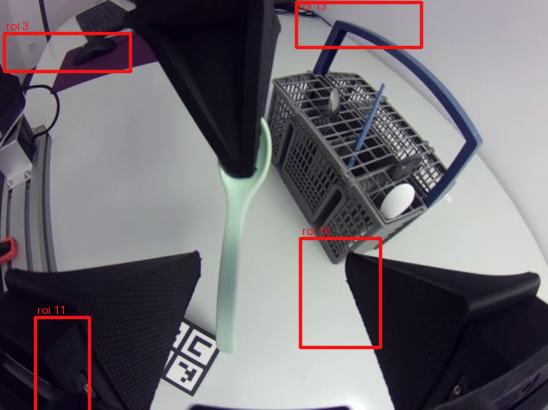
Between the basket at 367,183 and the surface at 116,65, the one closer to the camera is the basket at 367,183.
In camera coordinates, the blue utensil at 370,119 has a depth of 22.7 cm.
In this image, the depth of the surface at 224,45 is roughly 8.8 cm.
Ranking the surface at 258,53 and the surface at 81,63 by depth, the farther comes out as the surface at 81,63.
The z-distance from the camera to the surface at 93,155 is 32.6 cm.
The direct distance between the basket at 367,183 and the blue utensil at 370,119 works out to 6.3 cm.
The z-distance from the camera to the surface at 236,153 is 10.7 cm.
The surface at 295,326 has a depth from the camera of 26.5 cm.
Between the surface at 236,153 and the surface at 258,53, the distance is 4.2 cm.
